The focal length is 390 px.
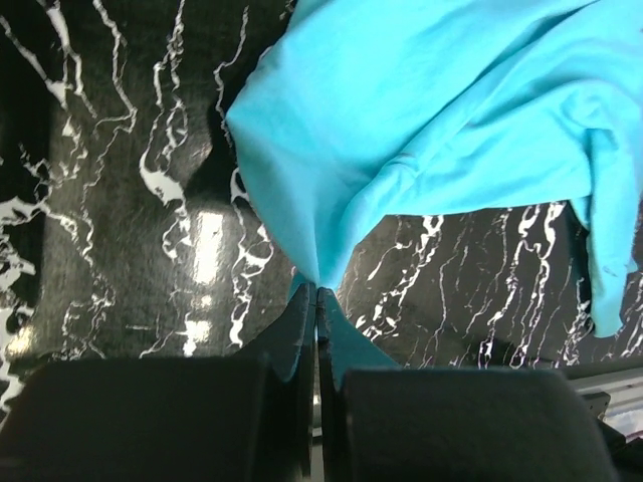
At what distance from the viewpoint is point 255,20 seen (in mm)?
234

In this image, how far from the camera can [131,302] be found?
248 millimetres

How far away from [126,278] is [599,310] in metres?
0.54

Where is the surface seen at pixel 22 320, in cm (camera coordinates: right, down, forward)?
(-17.3, 4.4, 22.4)

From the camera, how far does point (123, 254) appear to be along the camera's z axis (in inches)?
9.36

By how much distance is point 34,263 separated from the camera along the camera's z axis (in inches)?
8.59

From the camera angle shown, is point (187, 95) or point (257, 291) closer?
point (187, 95)

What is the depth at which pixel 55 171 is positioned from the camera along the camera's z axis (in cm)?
21.1

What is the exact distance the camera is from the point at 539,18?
0.31 metres

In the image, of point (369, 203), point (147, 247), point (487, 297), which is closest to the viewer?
point (147, 247)

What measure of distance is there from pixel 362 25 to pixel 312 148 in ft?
0.28

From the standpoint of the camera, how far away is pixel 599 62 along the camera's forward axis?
362 mm

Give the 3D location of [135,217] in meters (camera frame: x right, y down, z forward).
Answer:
(-0.113, -0.016, 0.235)

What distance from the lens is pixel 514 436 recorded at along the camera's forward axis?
30mm

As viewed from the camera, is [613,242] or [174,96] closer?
[174,96]

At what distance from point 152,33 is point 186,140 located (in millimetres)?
59

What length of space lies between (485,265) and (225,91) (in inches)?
11.46

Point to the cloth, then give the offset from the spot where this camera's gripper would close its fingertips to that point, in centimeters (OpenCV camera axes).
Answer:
(422, 121), offset (7.7, -11.2, 14.4)
